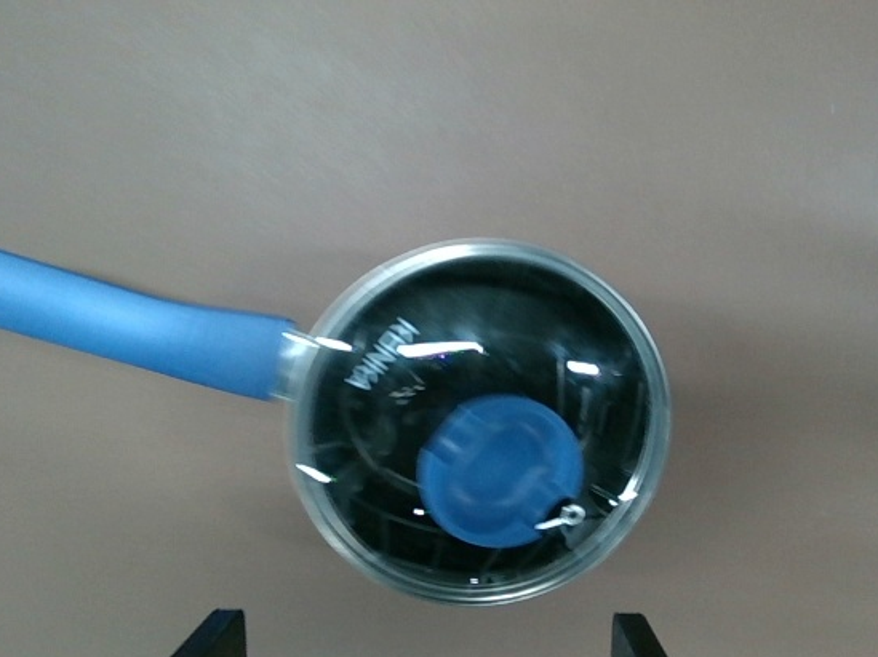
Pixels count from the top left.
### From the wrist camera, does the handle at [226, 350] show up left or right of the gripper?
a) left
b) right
a)

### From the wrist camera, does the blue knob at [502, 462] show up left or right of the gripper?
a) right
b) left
a)

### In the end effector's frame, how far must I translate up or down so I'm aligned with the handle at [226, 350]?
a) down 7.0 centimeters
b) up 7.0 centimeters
b)

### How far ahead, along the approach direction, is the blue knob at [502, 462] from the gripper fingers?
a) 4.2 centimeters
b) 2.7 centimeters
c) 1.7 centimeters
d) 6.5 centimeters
d)

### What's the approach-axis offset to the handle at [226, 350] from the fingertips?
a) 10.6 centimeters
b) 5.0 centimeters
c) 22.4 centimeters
a)

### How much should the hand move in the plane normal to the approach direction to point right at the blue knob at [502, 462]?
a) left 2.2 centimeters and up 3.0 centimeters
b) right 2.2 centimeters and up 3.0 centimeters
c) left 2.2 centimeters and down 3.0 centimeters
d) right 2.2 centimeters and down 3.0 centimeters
b)

